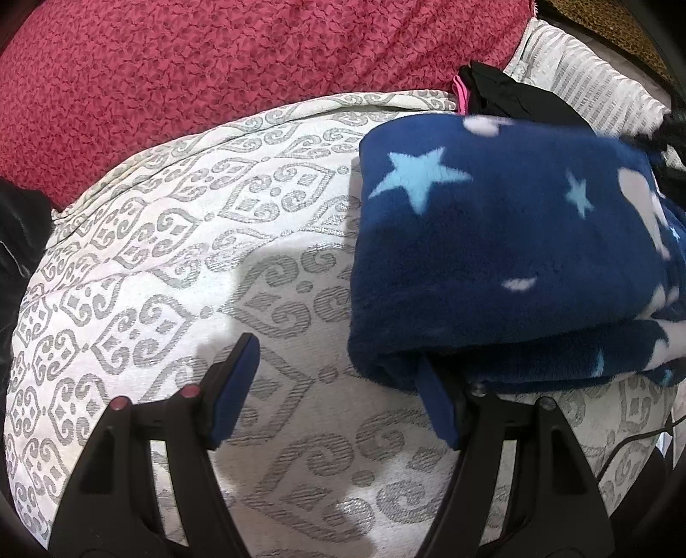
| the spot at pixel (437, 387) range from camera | 8cm |
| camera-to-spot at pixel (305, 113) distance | 32cm |
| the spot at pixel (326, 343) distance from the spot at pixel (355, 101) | 33cm |
